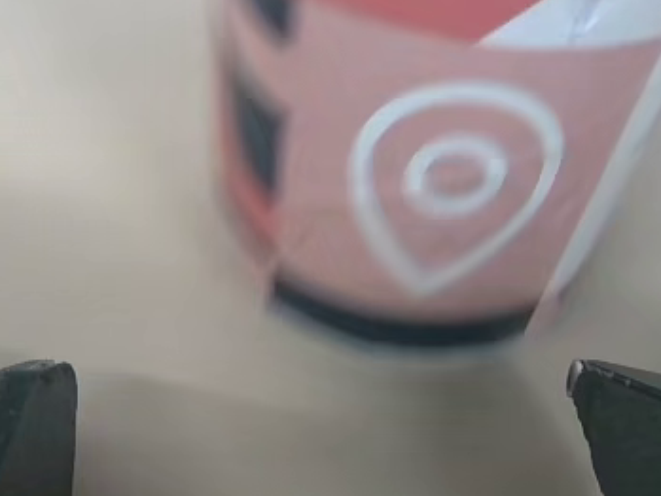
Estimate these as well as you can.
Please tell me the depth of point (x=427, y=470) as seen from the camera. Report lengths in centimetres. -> 9.9 cm
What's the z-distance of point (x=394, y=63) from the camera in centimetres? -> 8.3 cm
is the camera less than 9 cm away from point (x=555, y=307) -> No
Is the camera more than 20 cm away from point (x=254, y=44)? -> No
